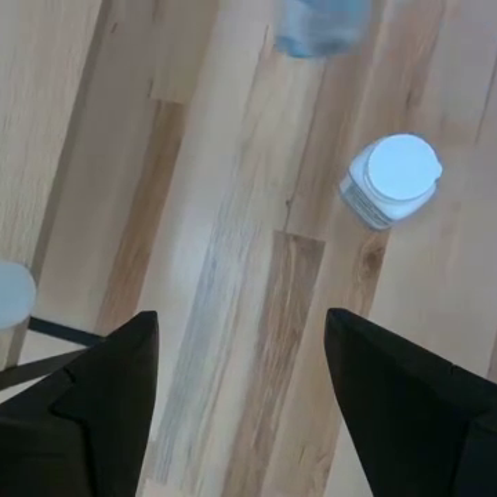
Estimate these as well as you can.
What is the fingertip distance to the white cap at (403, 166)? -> about 19.9cm
